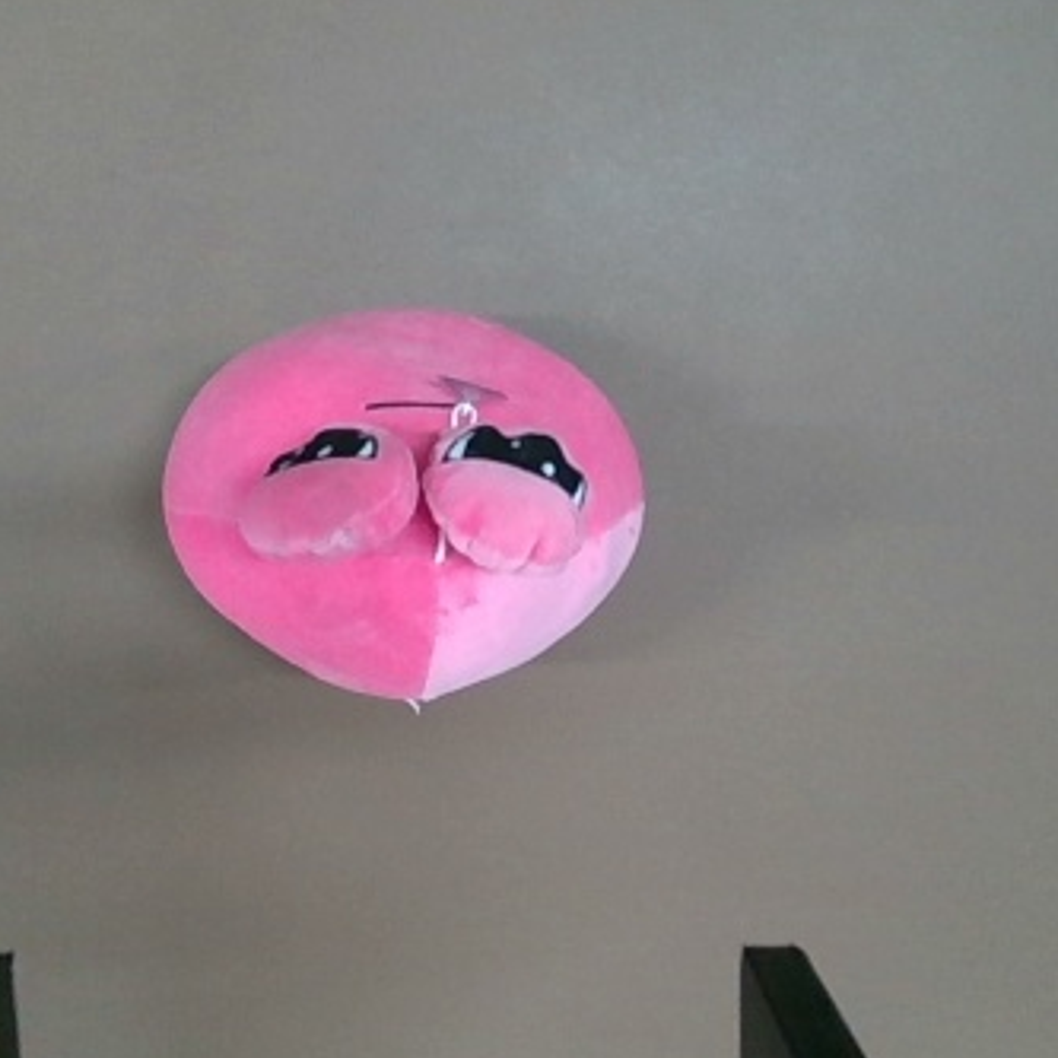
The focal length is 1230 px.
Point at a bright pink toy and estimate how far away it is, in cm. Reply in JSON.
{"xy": [401, 490], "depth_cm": 38.5}
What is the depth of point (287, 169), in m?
0.548
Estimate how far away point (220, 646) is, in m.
0.583
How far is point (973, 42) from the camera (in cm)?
53.9
